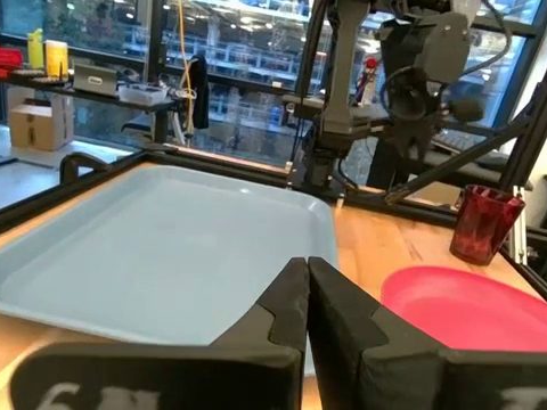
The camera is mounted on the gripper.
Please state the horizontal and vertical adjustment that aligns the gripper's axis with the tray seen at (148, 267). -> Aligning the claw with the tray seen at (148, 267) in the gripper's own frame takes 15.3 centimeters to the left and 15.7 centimeters down.
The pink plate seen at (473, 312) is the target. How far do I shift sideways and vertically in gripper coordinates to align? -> It's 24.4 centimeters to the right and 22.4 centimeters down.
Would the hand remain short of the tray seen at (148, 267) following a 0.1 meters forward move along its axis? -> Yep
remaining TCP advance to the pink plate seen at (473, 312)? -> Approximately 29.1 centimeters.
